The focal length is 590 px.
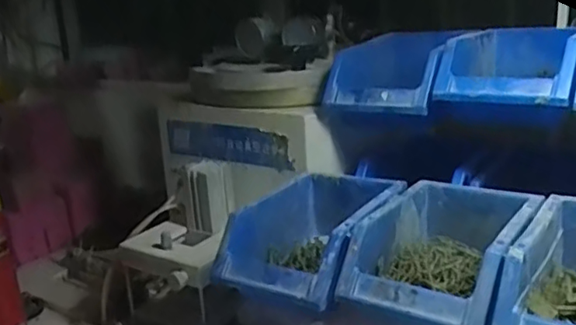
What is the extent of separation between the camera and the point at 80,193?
104.5 centimetres

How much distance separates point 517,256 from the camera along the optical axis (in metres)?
0.434

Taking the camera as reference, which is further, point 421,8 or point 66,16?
point 66,16

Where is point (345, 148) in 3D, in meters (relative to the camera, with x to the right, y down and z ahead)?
(0.067, -0.016, 0.685)

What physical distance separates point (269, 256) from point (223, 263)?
62mm

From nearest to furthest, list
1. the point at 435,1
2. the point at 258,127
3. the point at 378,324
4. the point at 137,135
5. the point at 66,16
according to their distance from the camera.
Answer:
the point at 378,324 < the point at 258,127 < the point at 435,1 < the point at 137,135 < the point at 66,16

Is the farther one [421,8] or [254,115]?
[421,8]

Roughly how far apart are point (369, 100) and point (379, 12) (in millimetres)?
584

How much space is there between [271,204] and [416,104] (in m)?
0.178

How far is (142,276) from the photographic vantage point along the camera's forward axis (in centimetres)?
80.9

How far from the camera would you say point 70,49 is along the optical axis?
61.92 inches

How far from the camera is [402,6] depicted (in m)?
1.119

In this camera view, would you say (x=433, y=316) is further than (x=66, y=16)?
No

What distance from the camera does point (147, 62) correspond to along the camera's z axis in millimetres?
1256

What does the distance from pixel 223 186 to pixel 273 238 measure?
0.108 metres

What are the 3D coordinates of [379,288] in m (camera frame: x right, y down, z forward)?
(0.074, 0.101, 0.474)

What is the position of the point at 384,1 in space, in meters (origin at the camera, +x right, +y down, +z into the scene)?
(0.188, -0.312, 1.150)

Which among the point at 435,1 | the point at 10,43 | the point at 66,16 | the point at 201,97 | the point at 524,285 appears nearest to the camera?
the point at 524,285

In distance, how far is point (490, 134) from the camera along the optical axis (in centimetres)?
69.5

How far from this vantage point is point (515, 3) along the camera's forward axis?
1022 millimetres

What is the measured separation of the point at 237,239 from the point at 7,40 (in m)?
1.148

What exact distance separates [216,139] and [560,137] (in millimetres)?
412

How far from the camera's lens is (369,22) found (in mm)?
1162
